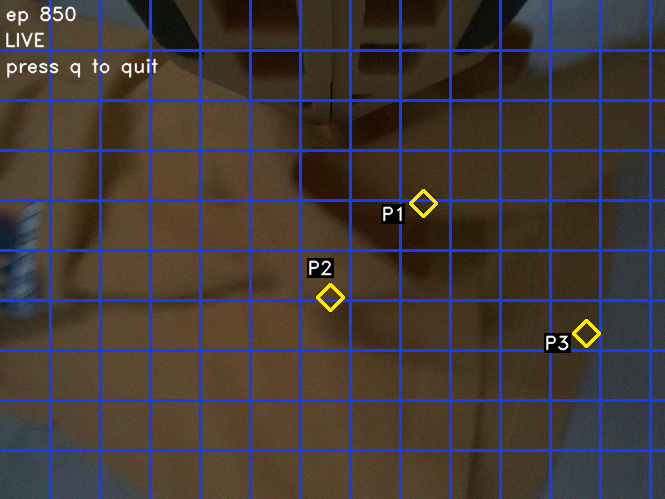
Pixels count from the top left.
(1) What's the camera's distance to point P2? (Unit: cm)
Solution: 14 cm
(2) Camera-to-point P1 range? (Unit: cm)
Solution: 12 cm
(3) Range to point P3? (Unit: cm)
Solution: 13 cm
